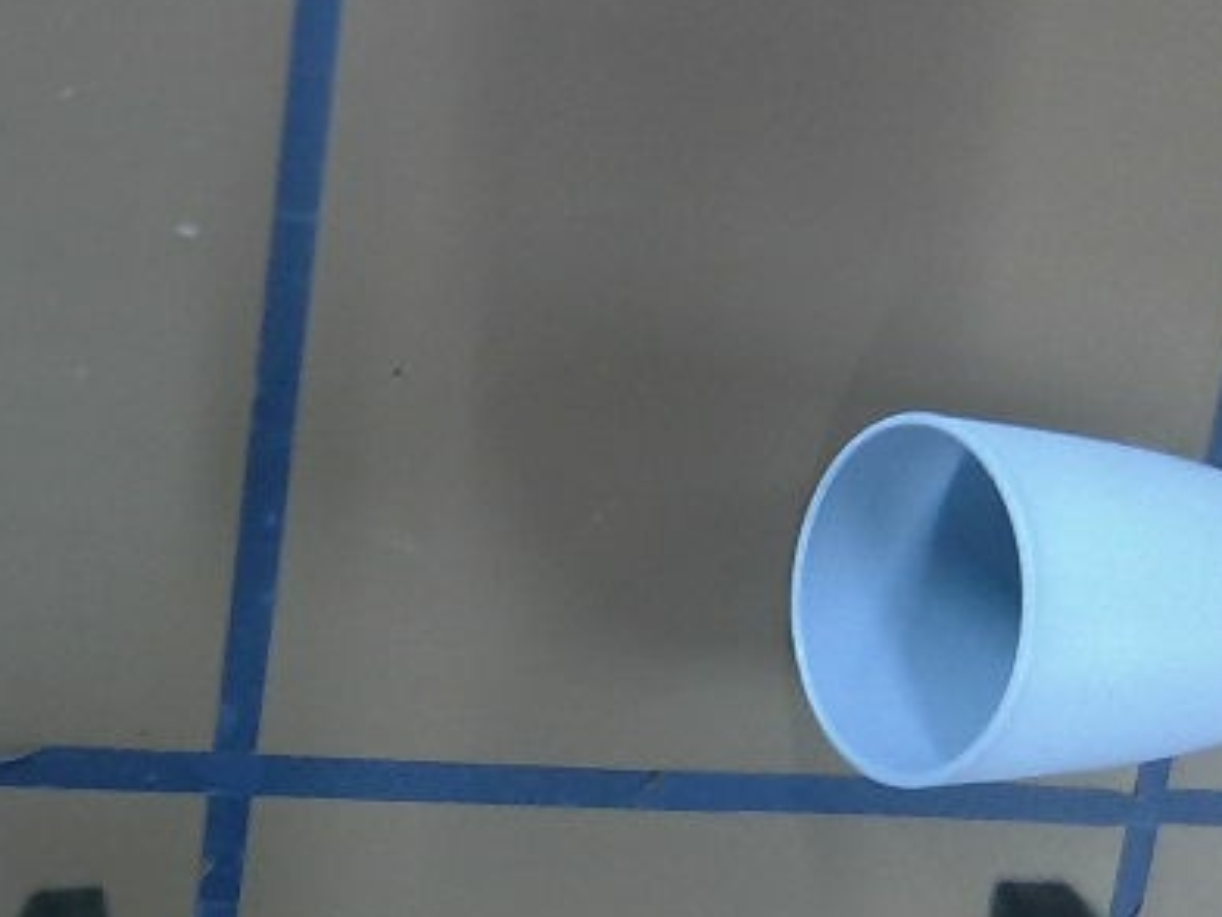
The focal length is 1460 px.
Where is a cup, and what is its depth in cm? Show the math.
Location: (1167, 594)
Edge pixels: (1077, 438), (1077, 768)
Apparent span = 768 - 438 = 330 px
Real span: about 6.8 cm
Depth = focal length * real span / apparent span = 1460 * 6.8 / 330 = 30.1 cm
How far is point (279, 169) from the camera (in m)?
0.303
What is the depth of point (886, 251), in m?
0.337
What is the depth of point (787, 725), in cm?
35.5
